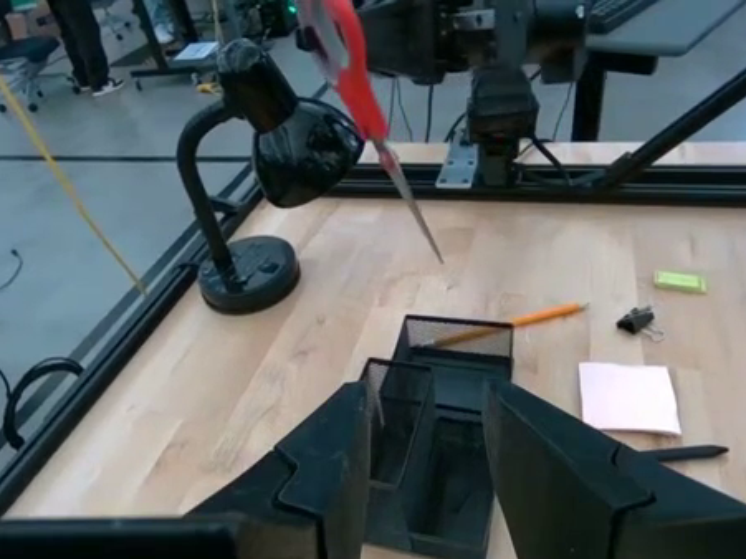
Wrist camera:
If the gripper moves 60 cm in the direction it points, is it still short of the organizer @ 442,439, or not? No
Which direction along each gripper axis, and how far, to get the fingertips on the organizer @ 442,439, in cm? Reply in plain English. The hand-frame displacement from the fingertips to the organizer @ 442,439 is 4.9 cm right, 20.6 cm down and 28.9 cm forward.
